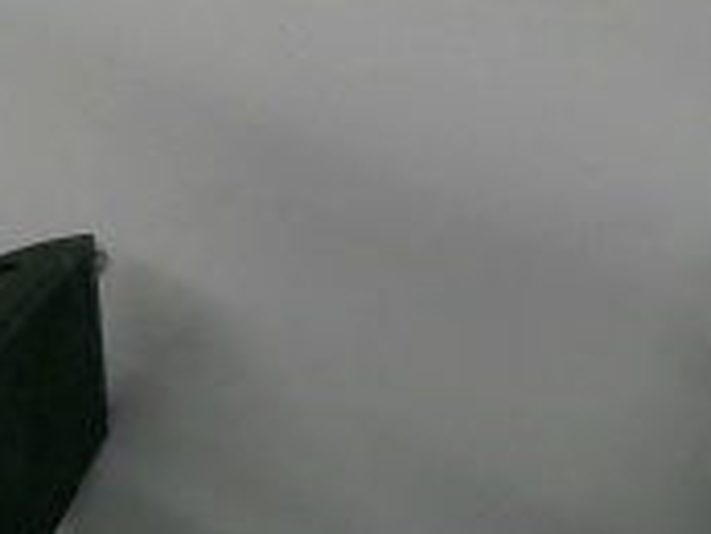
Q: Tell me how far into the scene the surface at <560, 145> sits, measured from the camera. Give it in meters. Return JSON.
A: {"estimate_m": 0.121}
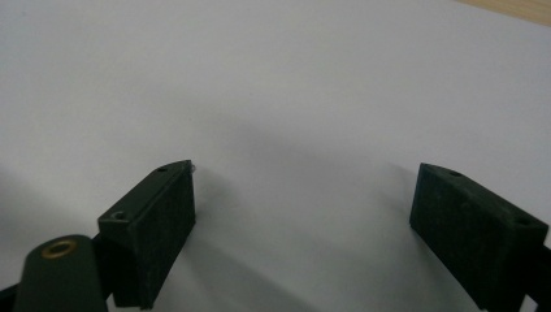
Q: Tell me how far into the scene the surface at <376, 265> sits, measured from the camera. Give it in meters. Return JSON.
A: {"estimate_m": 0.095}
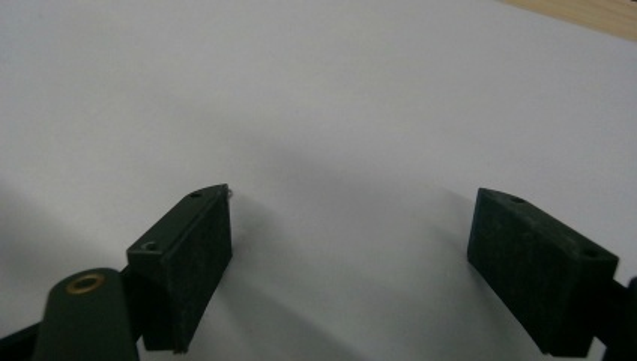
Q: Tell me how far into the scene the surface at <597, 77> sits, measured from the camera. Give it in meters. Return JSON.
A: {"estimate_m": 0.149}
